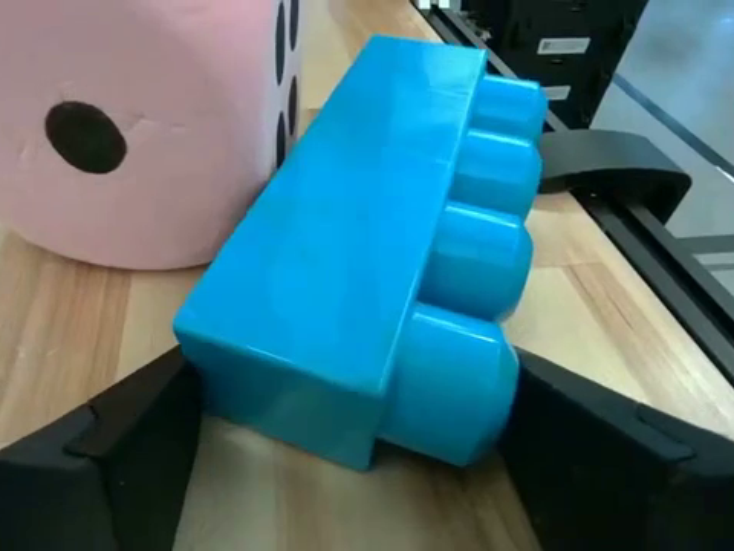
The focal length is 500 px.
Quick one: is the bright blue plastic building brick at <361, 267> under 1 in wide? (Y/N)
N.
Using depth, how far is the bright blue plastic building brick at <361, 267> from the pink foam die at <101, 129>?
2.3 in.
